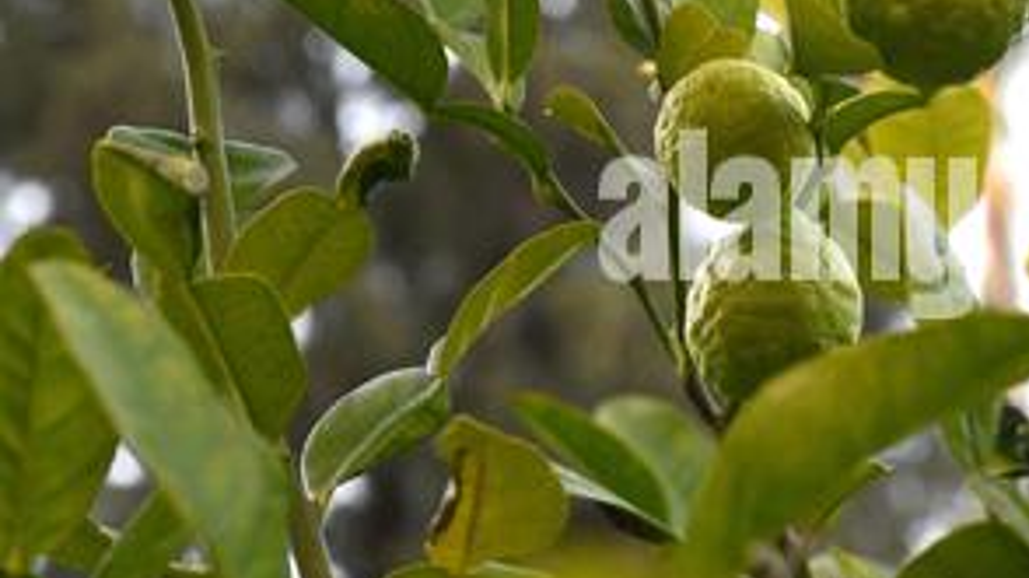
Seen from the camera, which is farther off, the cluster of limes or the green leaf near (841, 439)? The cluster of limes
The green fruit near (768, 306) width, in millimeters? A rough figure will do. Spell it out. Forty-nine millimetres
camera to the green fruit near (768, 306) distance pls
(in millimeters) A rough figure will do. Spell it out. One thousand one hundred twenty-two millimetres
